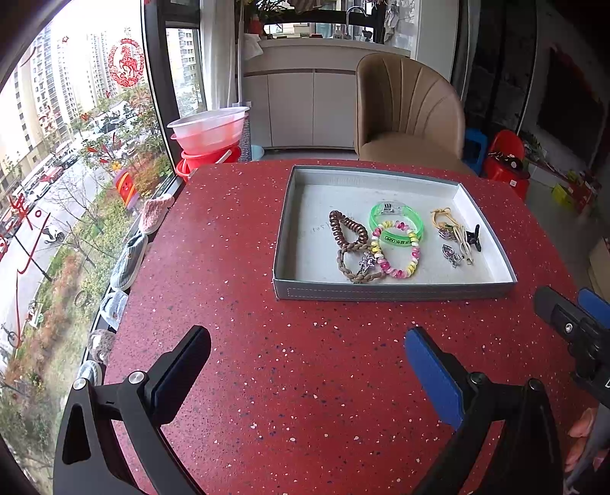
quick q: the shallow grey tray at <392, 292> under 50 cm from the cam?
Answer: Yes
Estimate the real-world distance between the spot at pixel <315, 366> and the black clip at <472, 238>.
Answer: 26.7 cm
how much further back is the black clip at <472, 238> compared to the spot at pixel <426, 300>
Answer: 4.1 cm
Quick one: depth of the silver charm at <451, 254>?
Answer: 26.0 cm
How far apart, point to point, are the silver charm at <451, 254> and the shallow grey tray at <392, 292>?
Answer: 11.8 cm
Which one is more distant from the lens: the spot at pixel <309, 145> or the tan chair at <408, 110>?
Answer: The spot at pixel <309, 145>
